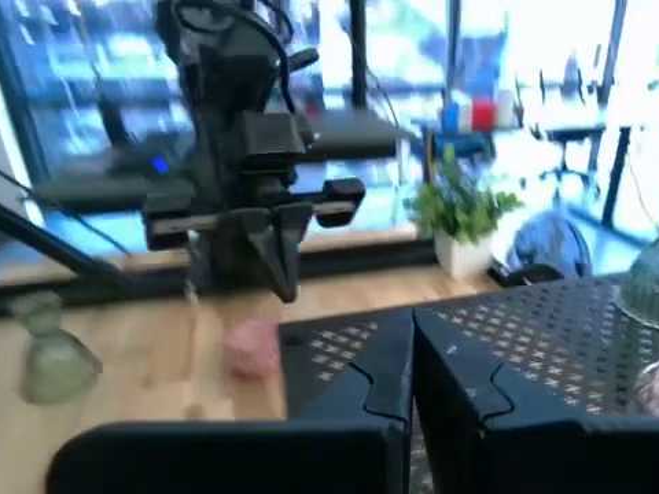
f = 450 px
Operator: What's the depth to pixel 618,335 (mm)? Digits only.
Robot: 265
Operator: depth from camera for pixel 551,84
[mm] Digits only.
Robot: 3392
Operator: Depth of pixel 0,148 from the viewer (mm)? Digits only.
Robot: 3089
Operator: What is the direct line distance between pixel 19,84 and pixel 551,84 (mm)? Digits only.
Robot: 3810
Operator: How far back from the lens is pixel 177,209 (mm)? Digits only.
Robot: 348
